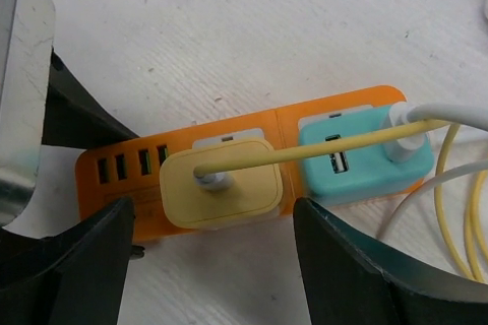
**From the camera's view, to reach the yellow plug at column 193, row 206, which way must the orange power strip at column 117, row 171 travel horizontally? Format: JSON**
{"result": "right"}

**hey, quick one: if someone slid the orange power strip at column 117, row 171 over to the teal plug at column 358, row 174, would it be getting closer to the camera or farther from it? Format: JSON**
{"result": "closer"}

**The yellow plug at column 193, row 206 is the target. Which way does the teal plug at column 358, row 174 have to move in the image to reach it, right or left? Format: JSON**
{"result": "left"}

